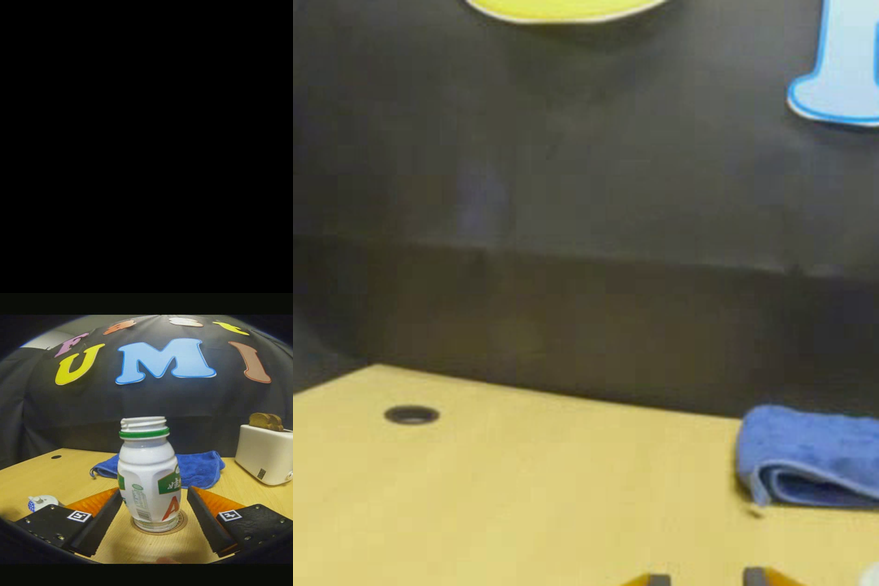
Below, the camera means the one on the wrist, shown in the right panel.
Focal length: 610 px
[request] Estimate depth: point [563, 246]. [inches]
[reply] 28.6 in.
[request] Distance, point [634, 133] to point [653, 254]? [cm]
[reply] 16.5 cm.
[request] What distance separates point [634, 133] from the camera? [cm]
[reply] 68.9 cm.
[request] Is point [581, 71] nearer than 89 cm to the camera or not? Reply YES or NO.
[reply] YES.
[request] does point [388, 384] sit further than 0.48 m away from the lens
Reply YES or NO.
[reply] YES.
